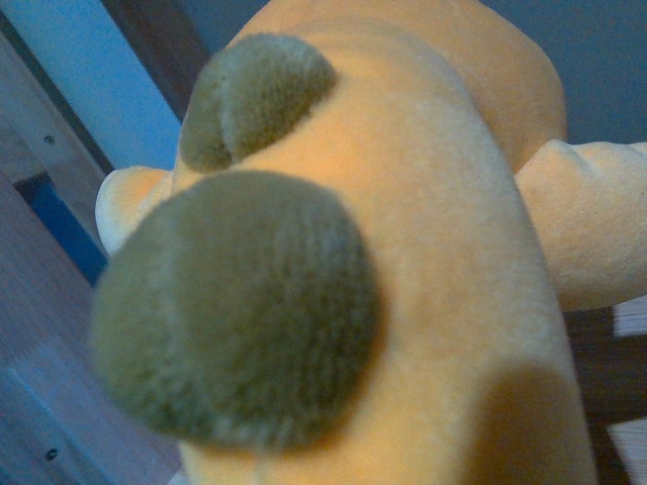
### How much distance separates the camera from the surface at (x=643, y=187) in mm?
97

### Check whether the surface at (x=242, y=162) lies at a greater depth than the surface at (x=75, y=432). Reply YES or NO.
NO.

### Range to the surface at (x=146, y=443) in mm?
274

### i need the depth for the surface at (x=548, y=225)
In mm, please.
100

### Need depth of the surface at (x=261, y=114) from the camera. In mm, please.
60

